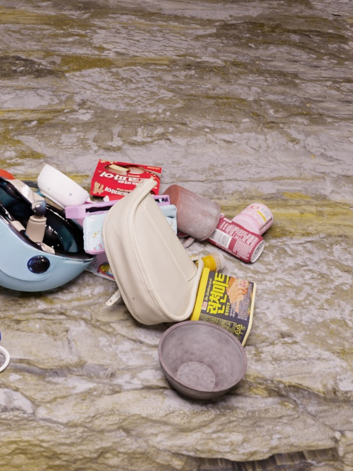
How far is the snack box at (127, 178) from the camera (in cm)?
139.9
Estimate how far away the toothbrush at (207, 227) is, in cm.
132.6
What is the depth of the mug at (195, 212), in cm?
125.3
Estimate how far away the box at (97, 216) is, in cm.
115.1
